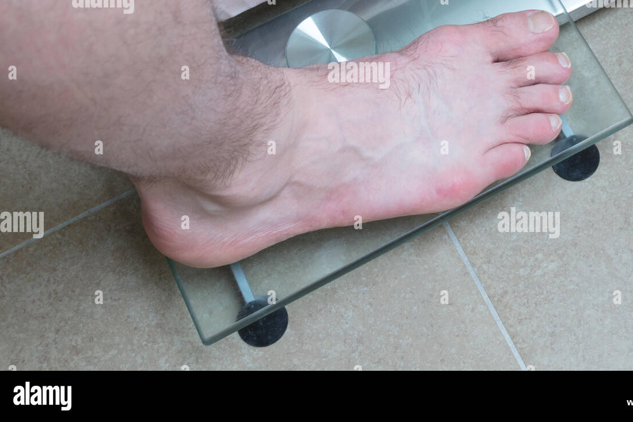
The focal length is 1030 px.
Question: Jaw opening for the black rubber scale foot at (264, 324)? (in m)
Answer: 0.032 m

Question: I'm curious how long the circular metal disc is. (in m)
Answer: 0.054 m

